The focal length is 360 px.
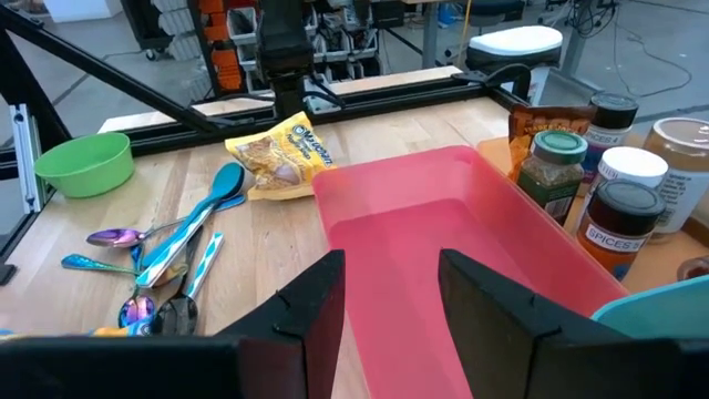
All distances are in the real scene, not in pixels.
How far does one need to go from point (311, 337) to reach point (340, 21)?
2.303 m

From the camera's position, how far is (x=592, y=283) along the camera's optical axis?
265 mm

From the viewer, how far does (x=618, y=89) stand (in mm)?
2633

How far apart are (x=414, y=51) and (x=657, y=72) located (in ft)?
6.368

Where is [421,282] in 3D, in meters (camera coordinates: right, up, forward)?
(0.062, -0.076, 0.345)

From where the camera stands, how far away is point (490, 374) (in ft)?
0.244

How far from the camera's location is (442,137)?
1.846ft

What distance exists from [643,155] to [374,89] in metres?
0.474

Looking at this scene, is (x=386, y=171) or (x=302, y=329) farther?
(x=386, y=171)

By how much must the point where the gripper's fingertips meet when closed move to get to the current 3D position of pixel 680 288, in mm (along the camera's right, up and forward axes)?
(158, -26, 76)

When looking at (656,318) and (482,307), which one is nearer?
(482,307)

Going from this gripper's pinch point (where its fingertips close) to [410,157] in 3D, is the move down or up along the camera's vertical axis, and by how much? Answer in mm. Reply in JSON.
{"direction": "up", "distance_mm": 68}

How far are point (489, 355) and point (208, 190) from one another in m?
0.481

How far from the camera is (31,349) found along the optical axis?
0.116 feet

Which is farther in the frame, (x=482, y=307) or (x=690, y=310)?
(x=690, y=310)

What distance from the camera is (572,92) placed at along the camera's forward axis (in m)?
2.719

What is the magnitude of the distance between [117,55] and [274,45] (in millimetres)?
3967

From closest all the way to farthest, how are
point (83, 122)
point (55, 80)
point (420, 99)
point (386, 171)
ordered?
point (386, 171)
point (420, 99)
point (83, 122)
point (55, 80)

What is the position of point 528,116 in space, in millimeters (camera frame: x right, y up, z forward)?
(179, 88, 371)

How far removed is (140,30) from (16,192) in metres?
3.751

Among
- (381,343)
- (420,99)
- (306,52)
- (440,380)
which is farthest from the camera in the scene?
(420,99)

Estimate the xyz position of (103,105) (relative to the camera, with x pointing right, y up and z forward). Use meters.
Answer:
(-2.020, 0.771, 2.849)

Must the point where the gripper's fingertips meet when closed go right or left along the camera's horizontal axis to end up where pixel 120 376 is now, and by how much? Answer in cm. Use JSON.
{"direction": "left", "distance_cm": 3.5}

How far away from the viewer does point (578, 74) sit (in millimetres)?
2901

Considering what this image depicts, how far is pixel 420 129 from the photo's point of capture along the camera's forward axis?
0.591 meters

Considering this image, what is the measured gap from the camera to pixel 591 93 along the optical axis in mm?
2670

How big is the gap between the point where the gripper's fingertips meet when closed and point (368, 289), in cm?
24.2
